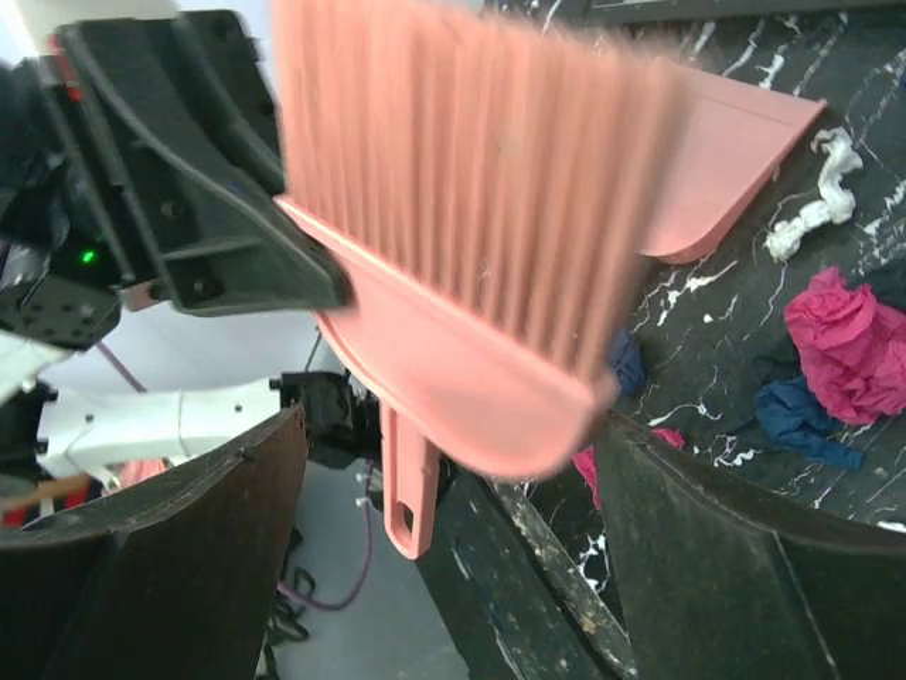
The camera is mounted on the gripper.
Suppose you trimmed away the left half of the picture. Would most of the dustpan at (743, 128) remain?
yes
Should a hand pushing the dustpan toward the gripper rest on its left side, camera's view?
no
